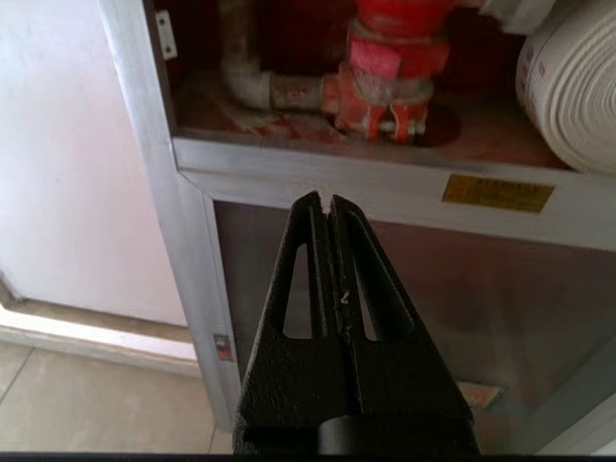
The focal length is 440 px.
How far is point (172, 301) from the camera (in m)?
1.037
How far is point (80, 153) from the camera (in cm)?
74.7
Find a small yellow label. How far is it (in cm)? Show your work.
Location: (498, 192)
Edge pixels: (445, 187), (548, 200)
Apparent size = sqrt((548 - 445)^2 + (200 - 187)^2) = 104 px
True size: about 9.0 cm
Depth = focal length * true size / apparent size = 440 * 9.0 / 104 = 38.1 cm
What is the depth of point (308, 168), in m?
0.408
